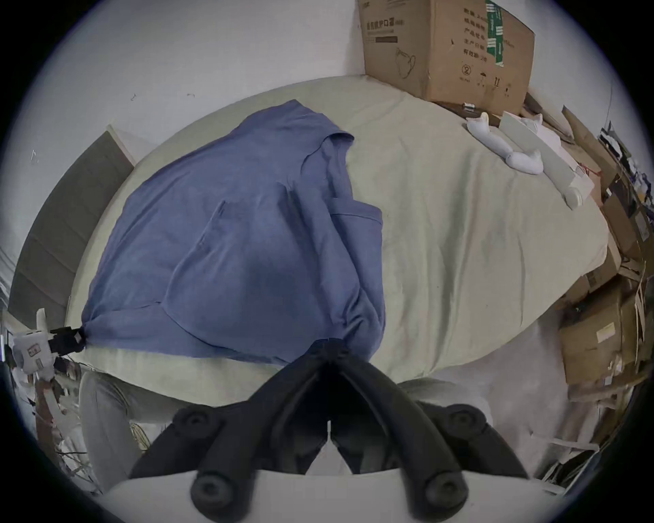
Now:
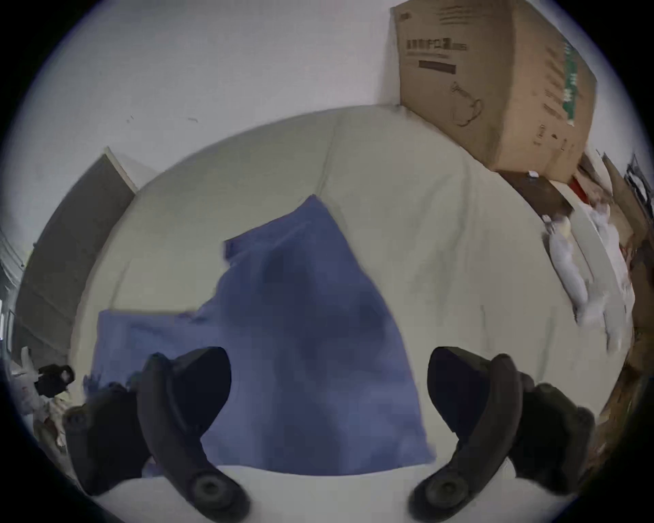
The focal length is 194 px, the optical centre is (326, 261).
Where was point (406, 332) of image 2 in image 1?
[357, 164]
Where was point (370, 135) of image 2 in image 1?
[338, 91]
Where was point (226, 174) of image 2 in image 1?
[221, 127]
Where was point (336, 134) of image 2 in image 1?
[311, 93]
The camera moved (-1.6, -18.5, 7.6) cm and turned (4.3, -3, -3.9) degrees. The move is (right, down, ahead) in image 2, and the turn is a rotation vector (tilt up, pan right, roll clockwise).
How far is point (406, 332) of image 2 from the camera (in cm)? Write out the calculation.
In image 1: (357, 164)
Lens distortion: too large to triangulate
Estimated depth ≈ 17.7 cm
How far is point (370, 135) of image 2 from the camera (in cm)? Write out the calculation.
In image 1: (338, 91)
Lens distortion: too large to triangulate
Estimated depth ≈ 45.2 cm
